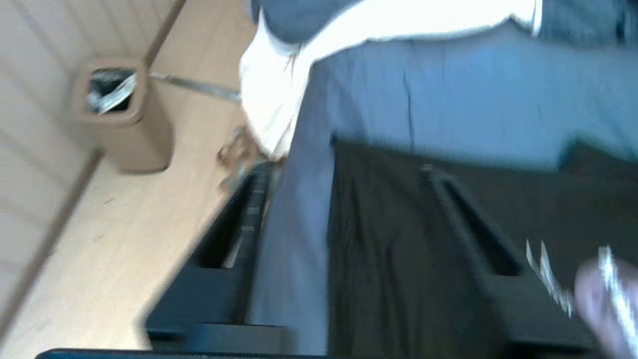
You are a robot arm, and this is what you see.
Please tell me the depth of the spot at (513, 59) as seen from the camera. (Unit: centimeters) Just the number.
61.9
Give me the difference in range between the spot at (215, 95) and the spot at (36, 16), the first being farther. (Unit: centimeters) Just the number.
56.5
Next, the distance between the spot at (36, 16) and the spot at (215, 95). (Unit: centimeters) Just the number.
62.6
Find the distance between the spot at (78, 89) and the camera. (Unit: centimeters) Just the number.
91.9
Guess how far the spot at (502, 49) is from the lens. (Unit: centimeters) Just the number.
62.4
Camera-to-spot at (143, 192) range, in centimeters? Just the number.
113.5
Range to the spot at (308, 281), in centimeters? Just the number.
43.8
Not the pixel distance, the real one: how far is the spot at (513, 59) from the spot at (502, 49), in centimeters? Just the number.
2.9
